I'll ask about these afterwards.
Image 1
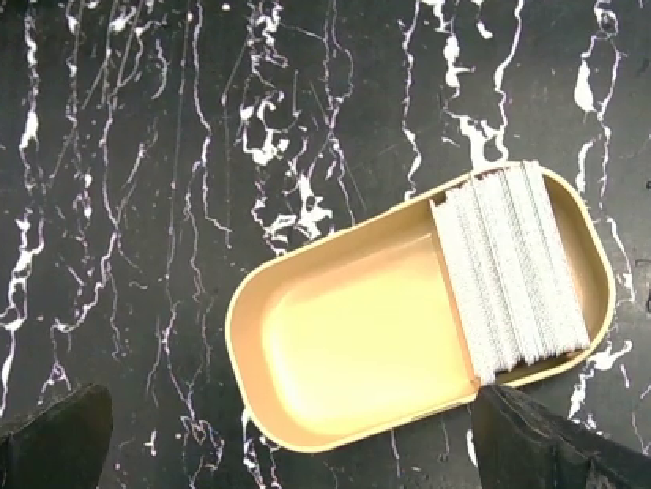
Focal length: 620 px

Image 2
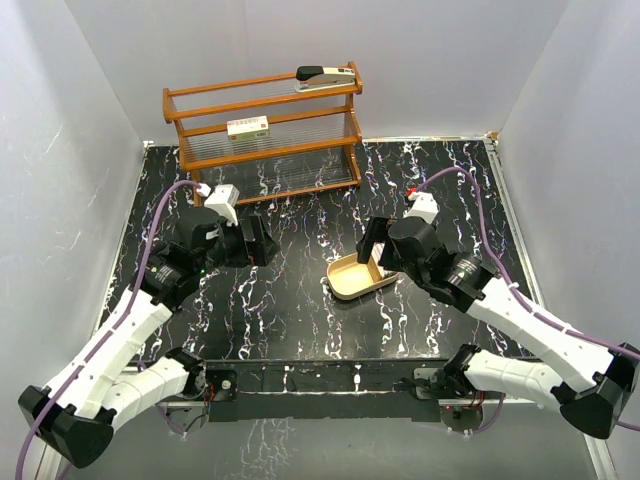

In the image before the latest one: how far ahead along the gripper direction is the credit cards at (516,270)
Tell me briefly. Around 4.1 inches forward.
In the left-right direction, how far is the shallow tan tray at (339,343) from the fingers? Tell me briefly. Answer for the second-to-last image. Just about 0.8 inches to the right.
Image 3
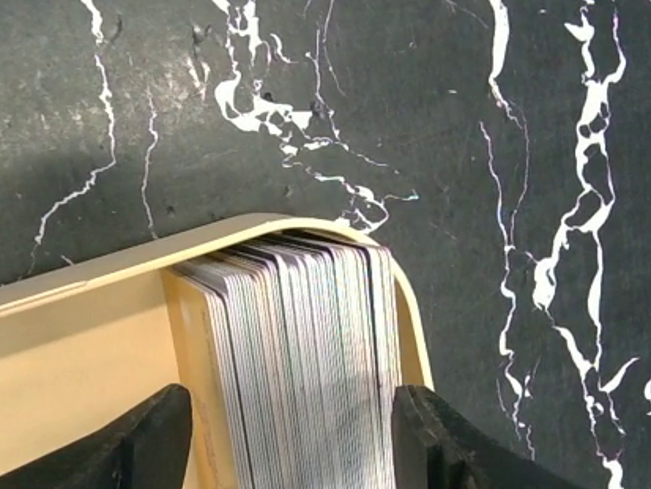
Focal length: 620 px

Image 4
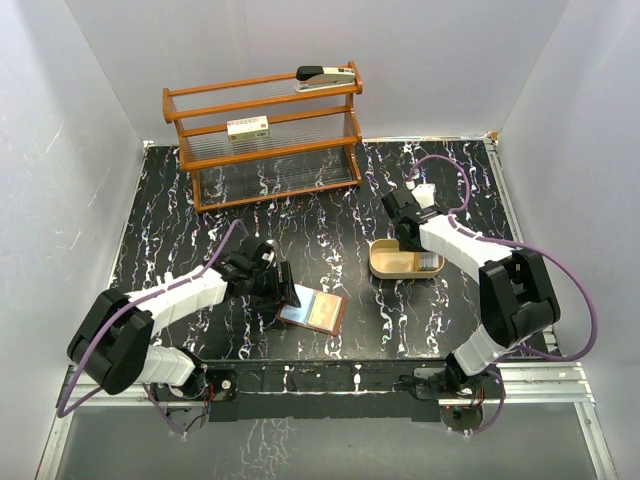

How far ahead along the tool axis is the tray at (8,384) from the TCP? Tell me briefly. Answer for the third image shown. Estimated 0.9 inches.
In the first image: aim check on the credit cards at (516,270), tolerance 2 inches nope
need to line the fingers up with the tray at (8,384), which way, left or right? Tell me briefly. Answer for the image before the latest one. Left.
